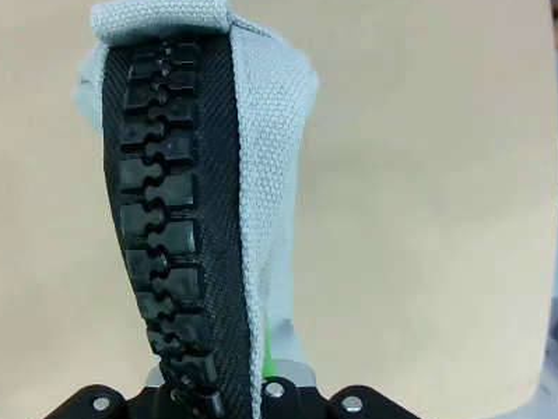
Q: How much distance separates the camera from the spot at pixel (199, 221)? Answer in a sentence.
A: It's 3.0 inches away.
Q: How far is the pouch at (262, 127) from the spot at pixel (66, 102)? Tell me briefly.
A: Roughly 12.7 inches in a straight line.
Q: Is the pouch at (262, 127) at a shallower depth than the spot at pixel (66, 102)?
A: yes
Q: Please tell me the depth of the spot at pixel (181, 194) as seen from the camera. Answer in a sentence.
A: The camera is 3.0 inches from the spot at pixel (181, 194).
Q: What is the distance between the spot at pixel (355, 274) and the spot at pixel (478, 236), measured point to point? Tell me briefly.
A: Best guess: 4.5 inches.
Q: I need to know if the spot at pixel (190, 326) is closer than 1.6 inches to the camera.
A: no
